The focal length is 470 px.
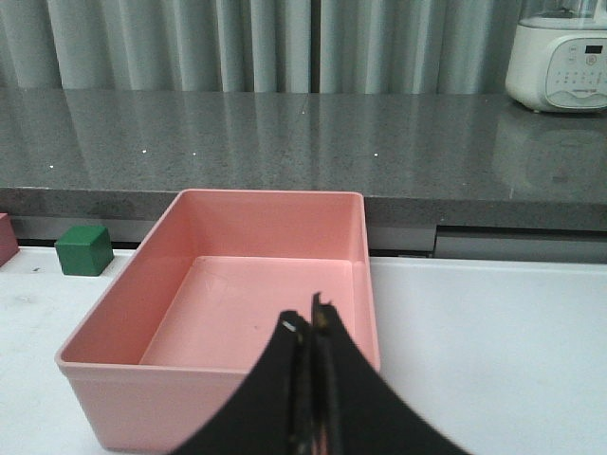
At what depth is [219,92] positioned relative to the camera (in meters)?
1.200

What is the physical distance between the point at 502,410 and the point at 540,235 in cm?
29.5

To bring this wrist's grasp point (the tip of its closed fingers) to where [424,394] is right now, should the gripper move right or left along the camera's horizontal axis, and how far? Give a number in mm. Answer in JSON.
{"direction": "right", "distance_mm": 113}

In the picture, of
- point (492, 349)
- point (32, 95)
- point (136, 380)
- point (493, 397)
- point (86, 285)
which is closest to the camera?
point (136, 380)

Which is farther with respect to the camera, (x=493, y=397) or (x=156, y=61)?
(x=156, y=61)

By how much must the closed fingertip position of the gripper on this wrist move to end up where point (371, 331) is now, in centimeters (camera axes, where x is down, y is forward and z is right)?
(5.9, 25.3, 5.3)

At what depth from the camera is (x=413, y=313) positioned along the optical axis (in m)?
0.545

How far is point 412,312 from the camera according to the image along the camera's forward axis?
1.795 ft

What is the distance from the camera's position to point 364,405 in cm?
7.3

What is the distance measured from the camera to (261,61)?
3.839 ft

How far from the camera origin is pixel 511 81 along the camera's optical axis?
101.8cm

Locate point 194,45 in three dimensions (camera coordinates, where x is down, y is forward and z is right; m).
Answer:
(-0.426, 1.167, -0.262)

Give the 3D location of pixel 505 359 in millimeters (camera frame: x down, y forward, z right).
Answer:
(146, 480, 210)

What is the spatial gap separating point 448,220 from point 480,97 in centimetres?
63.5

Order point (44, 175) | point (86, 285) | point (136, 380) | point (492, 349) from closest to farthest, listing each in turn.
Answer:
point (136, 380) < point (492, 349) < point (86, 285) < point (44, 175)

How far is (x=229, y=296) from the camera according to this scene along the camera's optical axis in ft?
1.867

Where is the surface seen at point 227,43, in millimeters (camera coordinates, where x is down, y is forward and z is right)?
(-427, 1155, -180)

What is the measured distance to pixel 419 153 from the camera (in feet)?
2.527

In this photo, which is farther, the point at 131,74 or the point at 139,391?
the point at 131,74

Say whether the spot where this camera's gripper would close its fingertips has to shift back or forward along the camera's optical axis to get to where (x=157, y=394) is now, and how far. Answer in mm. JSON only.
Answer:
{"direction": "forward", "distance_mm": 231}

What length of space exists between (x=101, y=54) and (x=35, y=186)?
28.10 inches

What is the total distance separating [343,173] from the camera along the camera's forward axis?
68.9cm

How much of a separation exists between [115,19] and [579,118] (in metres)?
1.091

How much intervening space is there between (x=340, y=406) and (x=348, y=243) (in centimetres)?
55.5

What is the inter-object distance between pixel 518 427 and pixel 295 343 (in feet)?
1.313

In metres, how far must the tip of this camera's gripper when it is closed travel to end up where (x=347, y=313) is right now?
0.434

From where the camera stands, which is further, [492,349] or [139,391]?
[492,349]
